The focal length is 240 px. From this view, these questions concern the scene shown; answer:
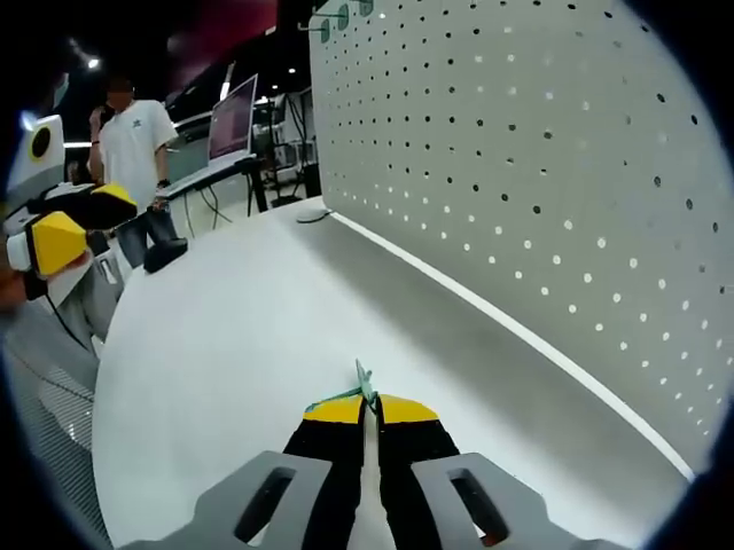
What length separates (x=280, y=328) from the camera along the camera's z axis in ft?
0.634

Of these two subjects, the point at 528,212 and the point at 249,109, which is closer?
the point at 528,212

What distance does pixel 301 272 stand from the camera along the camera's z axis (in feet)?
0.855

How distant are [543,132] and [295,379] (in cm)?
22.9

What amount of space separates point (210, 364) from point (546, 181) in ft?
0.909

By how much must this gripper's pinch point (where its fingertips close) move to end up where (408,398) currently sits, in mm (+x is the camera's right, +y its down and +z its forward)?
(13, 17, 11)

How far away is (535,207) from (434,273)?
0.131m

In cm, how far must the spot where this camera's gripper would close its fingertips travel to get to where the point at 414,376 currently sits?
3.1

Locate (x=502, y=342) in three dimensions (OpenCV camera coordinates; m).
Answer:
(0.104, 0.047, 0.167)

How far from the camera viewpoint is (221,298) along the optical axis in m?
0.228

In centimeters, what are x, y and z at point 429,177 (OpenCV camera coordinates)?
(5.1, -9.3, 19.3)

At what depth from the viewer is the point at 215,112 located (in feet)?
1.843

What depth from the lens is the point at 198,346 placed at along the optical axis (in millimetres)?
173

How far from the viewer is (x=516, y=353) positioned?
156 mm

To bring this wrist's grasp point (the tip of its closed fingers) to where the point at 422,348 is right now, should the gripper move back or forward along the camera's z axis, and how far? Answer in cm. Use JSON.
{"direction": "forward", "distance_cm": 4.3}

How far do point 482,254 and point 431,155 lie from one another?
0.094 metres

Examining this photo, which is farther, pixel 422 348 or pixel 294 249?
pixel 294 249

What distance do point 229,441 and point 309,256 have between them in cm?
22.4

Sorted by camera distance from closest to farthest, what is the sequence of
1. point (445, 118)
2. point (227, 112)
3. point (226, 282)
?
point (445, 118) → point (226, 282) → point (227, 112)

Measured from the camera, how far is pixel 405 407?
0.288 ft

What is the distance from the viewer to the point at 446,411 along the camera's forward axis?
0.420 ft

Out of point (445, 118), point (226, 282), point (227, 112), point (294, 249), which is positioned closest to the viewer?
point (445, 118)

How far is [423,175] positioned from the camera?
19.9cm

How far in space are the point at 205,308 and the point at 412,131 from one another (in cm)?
27.1

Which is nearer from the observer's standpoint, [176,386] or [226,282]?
[176,386]

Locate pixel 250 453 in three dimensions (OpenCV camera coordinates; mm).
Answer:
(-72, 103, 105)

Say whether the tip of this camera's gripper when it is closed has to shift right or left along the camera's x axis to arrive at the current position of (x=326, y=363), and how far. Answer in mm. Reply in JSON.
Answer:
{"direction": "left", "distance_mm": 43}
